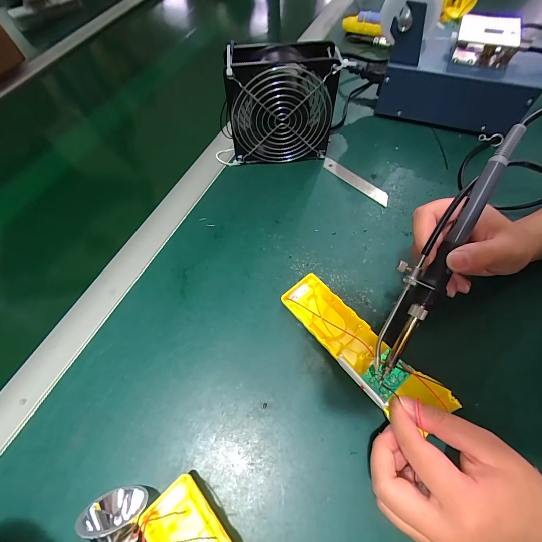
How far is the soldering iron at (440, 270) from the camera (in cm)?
22.6
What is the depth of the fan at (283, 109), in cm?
34.8
